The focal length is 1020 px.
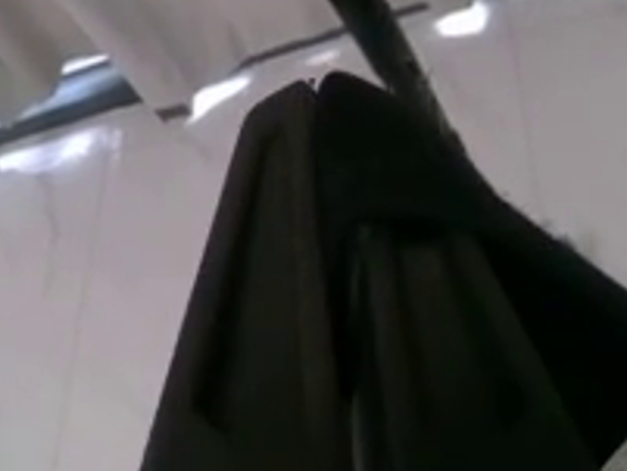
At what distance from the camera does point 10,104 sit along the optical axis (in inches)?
75.75

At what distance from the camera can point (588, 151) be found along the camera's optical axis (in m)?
1.49

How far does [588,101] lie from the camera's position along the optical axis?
5.017 feet

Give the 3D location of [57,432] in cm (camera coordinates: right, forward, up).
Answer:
(-41.3, 161.7, -31.6)

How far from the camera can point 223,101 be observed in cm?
184.1

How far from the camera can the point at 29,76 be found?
1.88 m

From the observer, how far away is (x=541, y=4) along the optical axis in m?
1.66

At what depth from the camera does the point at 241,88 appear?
5.939 ft

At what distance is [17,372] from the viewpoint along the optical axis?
1.72 m

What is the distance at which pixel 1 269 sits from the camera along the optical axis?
73.61 inches
